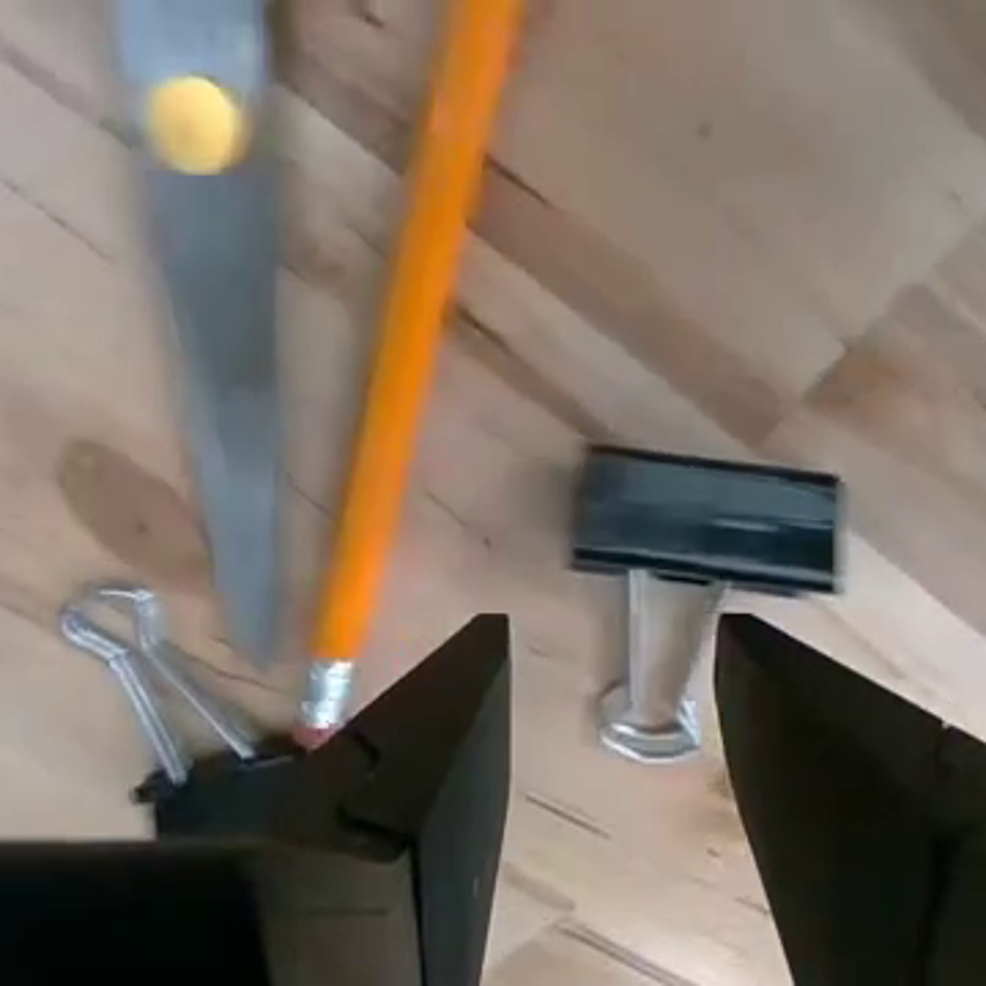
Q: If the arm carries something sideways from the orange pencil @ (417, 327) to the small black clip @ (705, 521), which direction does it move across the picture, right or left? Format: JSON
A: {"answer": "right"}
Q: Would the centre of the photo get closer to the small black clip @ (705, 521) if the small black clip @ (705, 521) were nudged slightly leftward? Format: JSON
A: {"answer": "yes"}
